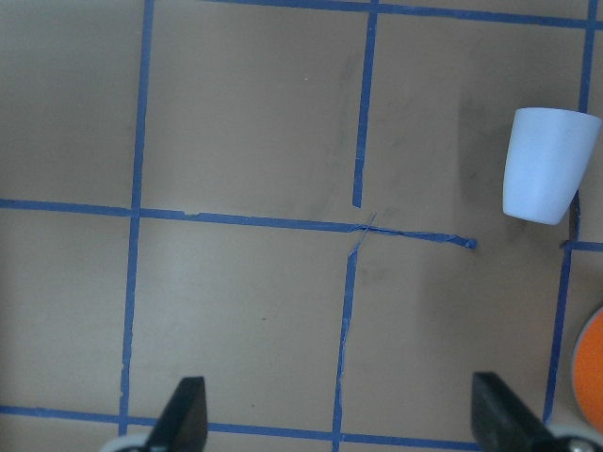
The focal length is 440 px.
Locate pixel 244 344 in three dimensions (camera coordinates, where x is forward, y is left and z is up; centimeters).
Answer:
(49.6, 6.6, -13.2)

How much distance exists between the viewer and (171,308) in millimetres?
494

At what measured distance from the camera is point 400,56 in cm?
47.3

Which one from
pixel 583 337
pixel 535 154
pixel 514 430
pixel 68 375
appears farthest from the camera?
pixel 68 375

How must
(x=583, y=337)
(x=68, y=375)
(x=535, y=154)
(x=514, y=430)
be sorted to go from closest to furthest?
(x=514, y=430), (x=535, y=154), (x=583, y=337), (x=68, y=375)

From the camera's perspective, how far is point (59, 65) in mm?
479

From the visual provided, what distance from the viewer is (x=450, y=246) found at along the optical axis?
0.486 m

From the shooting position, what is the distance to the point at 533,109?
1.379ft

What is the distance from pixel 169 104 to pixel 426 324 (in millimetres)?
376

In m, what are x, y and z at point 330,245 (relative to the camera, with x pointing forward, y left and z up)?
(0.488, -0.031, -0.020)

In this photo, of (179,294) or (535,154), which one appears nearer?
(535,154)

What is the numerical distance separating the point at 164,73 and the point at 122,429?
40.7 centimetres

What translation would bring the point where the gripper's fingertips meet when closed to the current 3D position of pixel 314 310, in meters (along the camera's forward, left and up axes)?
(0.332, -0.001, -0.036)

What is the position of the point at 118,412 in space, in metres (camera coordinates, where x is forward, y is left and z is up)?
(0.502, 0.212, -0.214)

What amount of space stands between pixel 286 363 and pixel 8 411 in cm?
32.9

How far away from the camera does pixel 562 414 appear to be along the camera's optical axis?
0.496 m

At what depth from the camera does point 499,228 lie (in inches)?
19.09

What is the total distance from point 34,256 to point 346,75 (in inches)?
15.85

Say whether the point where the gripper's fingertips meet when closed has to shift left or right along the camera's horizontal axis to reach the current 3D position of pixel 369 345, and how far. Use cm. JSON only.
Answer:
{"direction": "right", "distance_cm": 6.3}

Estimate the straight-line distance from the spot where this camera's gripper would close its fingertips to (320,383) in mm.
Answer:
358

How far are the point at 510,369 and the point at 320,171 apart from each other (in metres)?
0.309

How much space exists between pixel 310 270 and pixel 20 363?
350mm

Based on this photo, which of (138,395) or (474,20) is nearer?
(474,20)

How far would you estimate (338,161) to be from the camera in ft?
1.580

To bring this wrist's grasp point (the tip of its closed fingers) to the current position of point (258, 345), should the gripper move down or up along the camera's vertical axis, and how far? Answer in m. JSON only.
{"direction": "down", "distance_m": 0.076}

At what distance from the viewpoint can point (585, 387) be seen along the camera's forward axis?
0.457 meters

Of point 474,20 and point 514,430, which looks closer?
point 514,430
